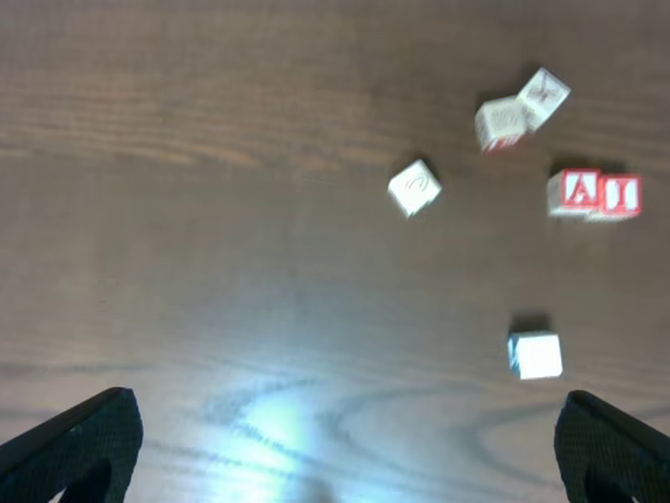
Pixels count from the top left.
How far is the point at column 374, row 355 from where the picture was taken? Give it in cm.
38.3 centimetres

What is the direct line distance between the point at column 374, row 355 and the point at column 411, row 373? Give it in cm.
3.4 centimetres

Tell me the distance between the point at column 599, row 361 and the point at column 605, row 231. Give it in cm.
10.8 centimetres

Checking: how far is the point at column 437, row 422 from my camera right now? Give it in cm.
37.4 centimetres

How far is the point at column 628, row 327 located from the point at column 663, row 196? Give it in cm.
11.4 centimetres

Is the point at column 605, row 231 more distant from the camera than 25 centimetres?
Yes

